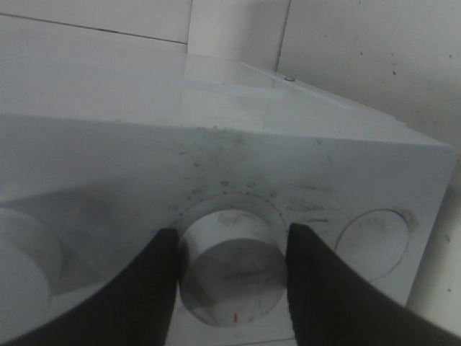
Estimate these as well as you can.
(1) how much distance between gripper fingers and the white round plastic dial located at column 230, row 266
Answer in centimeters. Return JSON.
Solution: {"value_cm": 0.8}
